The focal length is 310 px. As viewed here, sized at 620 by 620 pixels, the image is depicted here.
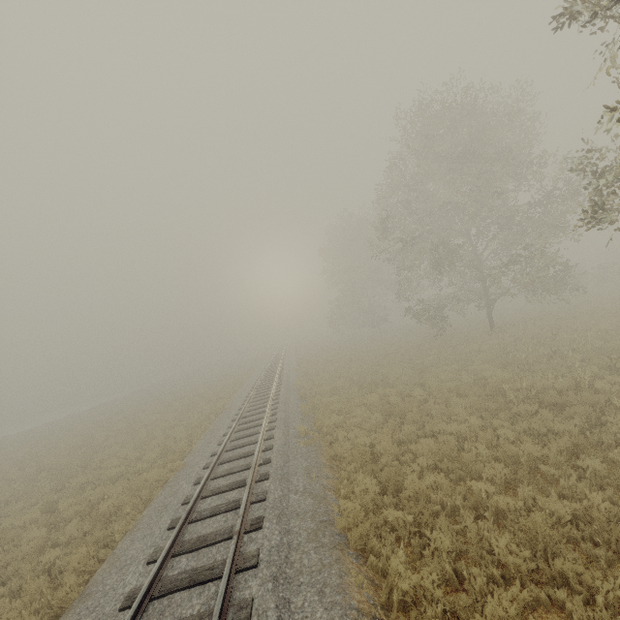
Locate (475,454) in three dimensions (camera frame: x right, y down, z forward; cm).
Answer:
(442, 387, 829)

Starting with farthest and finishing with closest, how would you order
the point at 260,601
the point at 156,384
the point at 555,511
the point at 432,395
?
the point at 156,384 > the point at 432,395 > the point at 555,511 > the point at 260,601

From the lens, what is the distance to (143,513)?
925 cm

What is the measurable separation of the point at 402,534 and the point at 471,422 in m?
4.67

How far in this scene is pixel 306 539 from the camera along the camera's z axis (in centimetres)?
629

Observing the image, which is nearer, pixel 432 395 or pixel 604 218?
pixel 604 218

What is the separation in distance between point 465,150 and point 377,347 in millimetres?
18553

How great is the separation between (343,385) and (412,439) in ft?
29.4

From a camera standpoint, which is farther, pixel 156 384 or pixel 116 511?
pixel 156 384

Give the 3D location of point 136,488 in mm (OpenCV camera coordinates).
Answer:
(-6407, 6585, 11422)

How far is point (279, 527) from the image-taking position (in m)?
6.72

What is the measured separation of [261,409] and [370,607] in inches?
514

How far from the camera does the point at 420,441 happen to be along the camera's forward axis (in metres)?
9.50

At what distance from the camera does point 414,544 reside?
591cm

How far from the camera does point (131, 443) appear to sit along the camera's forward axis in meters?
18.5

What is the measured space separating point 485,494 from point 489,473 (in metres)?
0.61

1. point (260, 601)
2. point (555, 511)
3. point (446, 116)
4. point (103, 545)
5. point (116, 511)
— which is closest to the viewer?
point (260, 601)

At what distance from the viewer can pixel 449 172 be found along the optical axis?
878 inches

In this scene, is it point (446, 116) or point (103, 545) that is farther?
point (446, 116)

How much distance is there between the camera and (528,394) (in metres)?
10.3

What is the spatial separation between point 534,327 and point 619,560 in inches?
751

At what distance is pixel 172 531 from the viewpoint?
754cm
